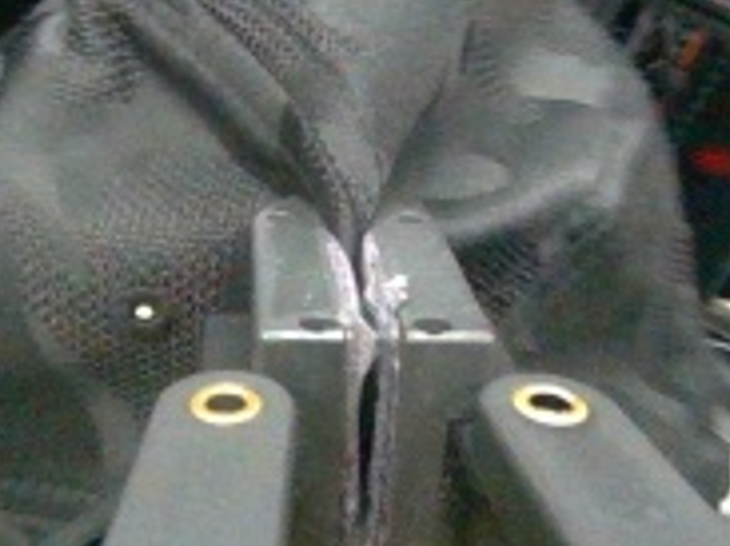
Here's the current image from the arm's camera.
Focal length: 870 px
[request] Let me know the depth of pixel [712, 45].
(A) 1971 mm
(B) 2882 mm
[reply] A
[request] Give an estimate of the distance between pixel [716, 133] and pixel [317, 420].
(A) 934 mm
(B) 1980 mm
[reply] B
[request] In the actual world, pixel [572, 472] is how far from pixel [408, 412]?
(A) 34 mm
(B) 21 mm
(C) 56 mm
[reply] B
